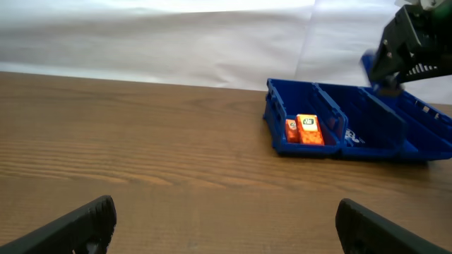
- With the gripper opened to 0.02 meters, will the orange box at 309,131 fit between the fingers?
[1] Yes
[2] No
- 2
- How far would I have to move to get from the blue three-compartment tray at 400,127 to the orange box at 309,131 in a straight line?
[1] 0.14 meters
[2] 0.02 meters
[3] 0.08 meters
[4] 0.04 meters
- 1
